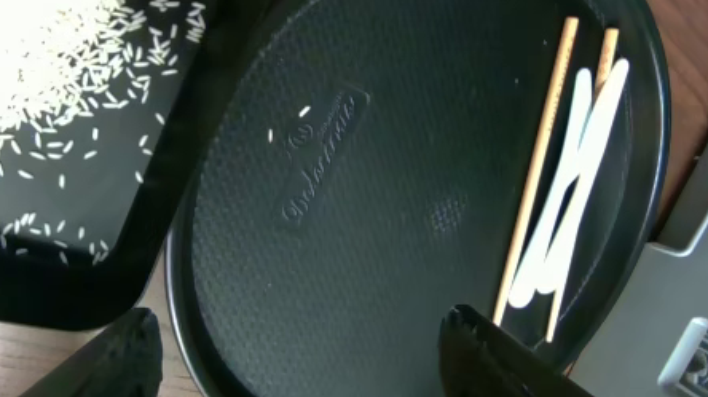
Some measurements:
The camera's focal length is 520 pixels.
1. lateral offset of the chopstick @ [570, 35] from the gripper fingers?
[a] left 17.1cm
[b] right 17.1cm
[b]
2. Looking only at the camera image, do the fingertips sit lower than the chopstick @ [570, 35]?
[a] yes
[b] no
[a]
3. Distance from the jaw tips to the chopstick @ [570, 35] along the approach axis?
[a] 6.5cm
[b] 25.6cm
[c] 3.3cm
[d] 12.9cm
[b]
